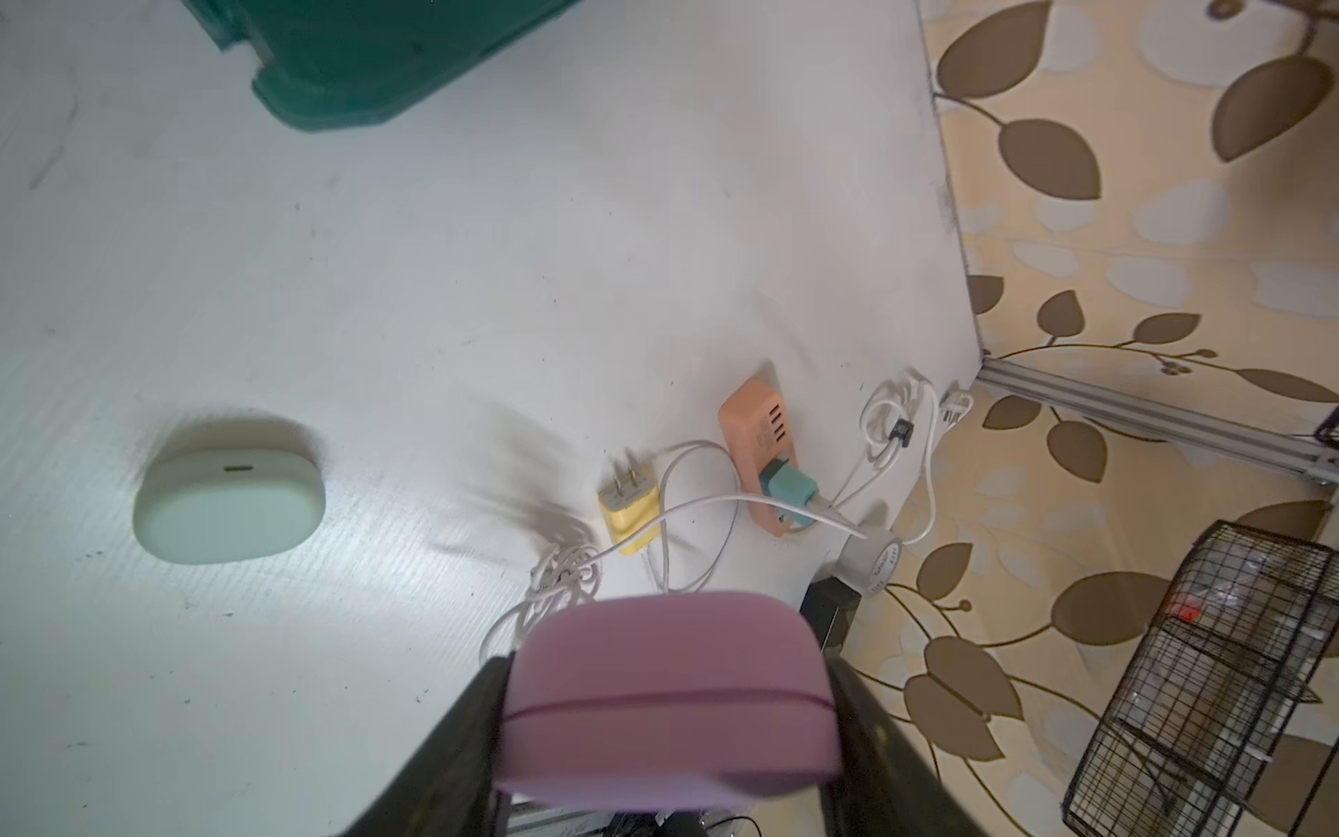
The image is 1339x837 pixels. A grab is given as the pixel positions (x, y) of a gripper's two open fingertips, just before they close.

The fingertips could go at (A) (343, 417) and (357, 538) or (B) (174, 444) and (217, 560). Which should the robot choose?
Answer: B

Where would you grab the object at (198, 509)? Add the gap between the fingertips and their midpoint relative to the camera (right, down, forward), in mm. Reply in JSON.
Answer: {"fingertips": [[195, 575], [278, 416]], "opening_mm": 73, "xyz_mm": [-185, 32, 200]}

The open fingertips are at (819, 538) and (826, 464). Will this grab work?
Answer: Yes

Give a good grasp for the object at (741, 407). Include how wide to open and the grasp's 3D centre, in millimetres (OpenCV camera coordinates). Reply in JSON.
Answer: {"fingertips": [[805, 544], [828, 460]], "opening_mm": 73, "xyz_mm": [121, 66, 378]}

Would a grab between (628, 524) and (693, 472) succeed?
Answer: No

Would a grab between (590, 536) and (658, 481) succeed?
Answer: Yes

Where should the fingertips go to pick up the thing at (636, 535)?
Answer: [[591, 550], [658, 466]]

